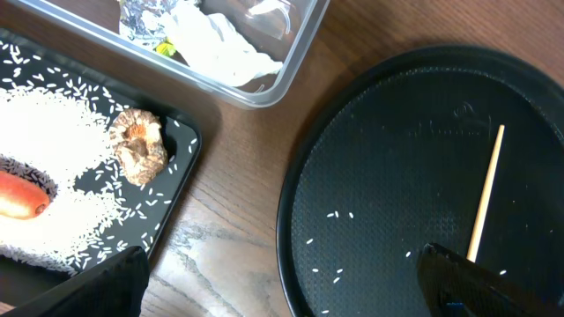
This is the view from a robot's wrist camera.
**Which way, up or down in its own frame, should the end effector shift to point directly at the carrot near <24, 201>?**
down

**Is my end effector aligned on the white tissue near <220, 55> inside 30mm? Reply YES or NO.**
NO

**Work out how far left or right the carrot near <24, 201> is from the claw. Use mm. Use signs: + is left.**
+209

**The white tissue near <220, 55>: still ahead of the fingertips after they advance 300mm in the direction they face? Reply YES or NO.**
NO

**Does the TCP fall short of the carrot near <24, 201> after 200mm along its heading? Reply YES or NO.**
NO

